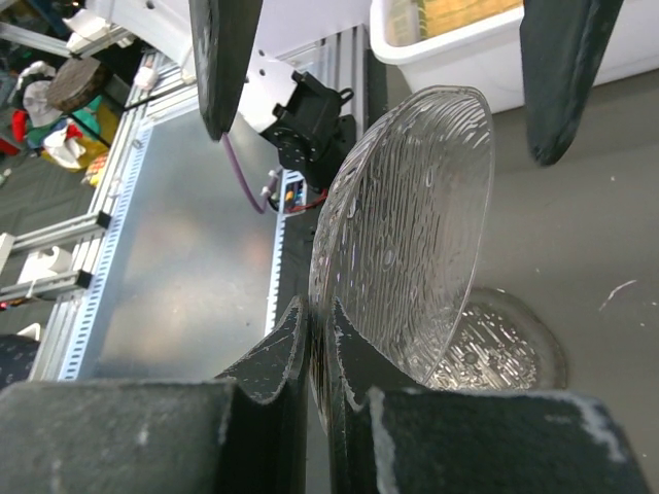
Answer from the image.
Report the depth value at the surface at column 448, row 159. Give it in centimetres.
~17.8cm
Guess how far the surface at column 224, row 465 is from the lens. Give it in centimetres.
~3.0cm
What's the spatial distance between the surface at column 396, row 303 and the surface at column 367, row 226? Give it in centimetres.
~4.5cm
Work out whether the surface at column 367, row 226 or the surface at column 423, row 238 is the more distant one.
the surface at column 423, row 238
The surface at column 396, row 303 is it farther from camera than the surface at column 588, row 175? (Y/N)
N
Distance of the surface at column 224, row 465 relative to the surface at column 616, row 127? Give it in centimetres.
~51.3cm
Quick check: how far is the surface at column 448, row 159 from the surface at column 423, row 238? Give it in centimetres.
~3.7cm
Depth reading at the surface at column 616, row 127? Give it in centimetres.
~41.5cm
